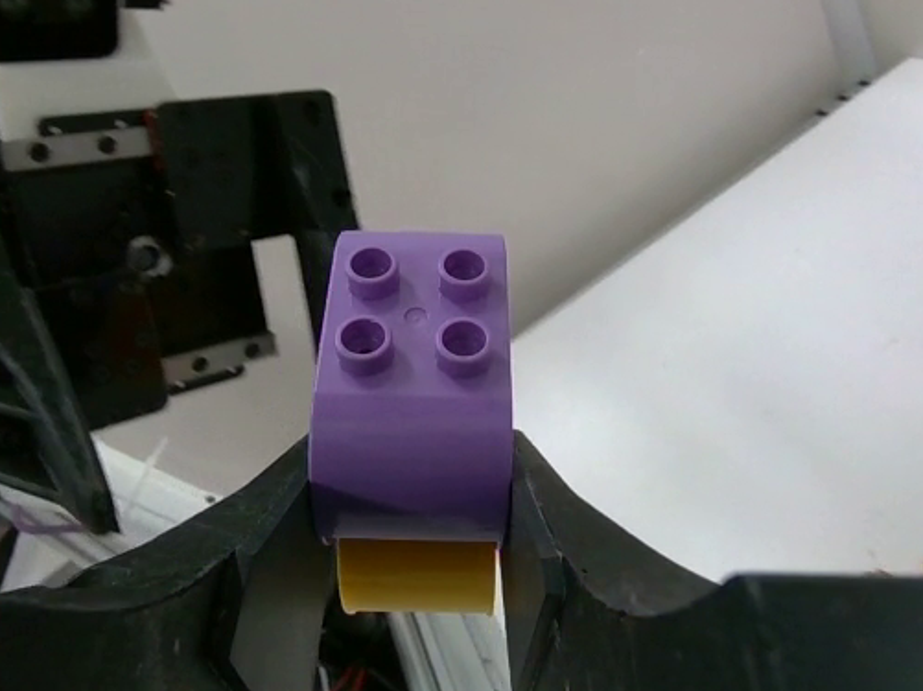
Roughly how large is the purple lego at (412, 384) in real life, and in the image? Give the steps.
Real span ≈ 5.4 cm
Edge pixels: (410, 538), (414, 234)
Span in the image = √((414 - 410)² + (538 - 234)²) = 304 px
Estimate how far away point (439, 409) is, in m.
0.112
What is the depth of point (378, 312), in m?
0.122
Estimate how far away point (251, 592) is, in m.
0.080
